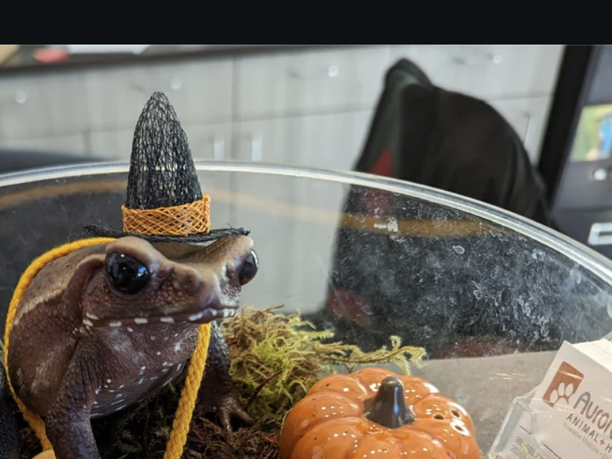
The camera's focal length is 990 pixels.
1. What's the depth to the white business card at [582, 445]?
32.3 cm
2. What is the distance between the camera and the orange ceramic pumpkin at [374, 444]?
31.9 cm
